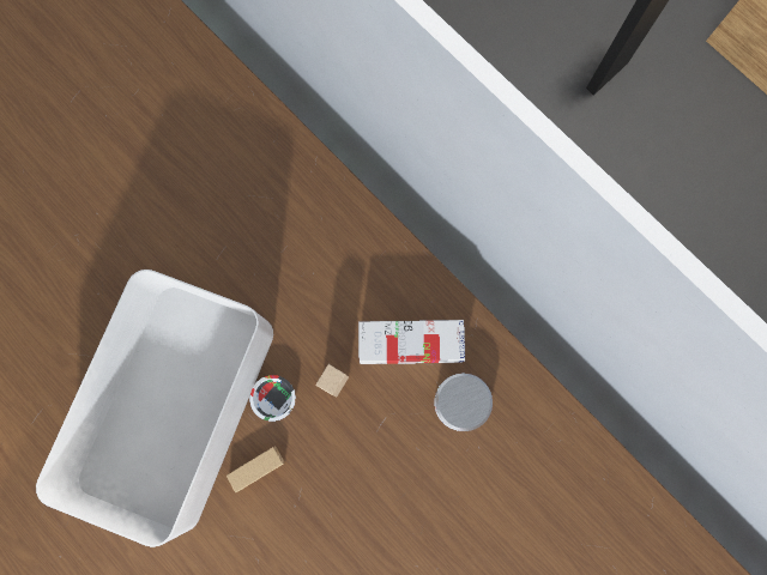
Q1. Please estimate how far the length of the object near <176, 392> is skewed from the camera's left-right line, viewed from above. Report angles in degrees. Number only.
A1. 69

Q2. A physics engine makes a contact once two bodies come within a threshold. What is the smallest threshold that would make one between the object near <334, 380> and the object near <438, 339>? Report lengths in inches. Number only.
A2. 1.1

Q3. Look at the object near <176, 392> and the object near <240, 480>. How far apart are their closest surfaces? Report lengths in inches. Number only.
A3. 0.7

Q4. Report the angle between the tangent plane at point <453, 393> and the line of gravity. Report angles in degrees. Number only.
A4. 90

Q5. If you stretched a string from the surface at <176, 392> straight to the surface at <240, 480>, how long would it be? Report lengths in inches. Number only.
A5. 6.7

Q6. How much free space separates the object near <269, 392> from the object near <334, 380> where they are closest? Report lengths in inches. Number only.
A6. 1.5

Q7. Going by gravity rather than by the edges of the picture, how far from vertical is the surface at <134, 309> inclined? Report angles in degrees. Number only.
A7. 0

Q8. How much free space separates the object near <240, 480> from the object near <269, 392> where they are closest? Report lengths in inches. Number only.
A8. 1.5

